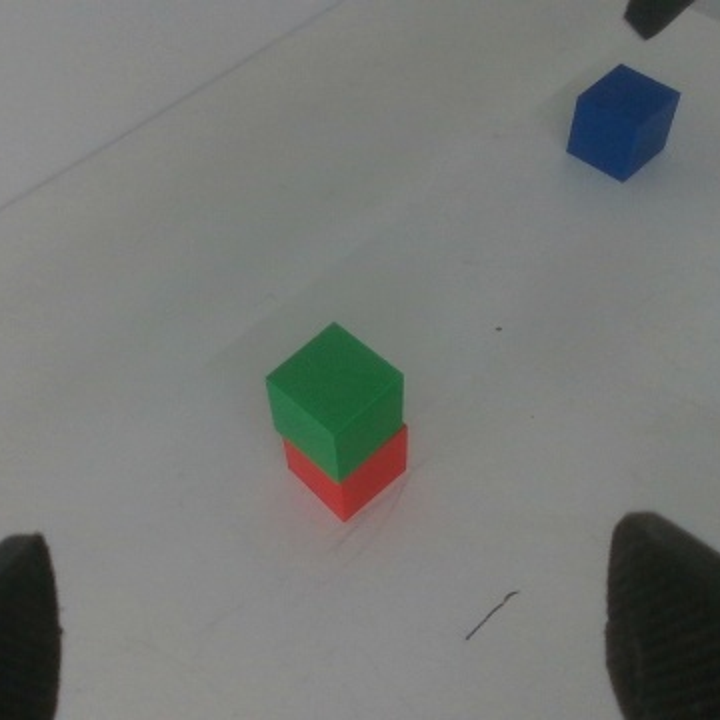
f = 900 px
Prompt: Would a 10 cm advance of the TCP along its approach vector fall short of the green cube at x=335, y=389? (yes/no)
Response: yes

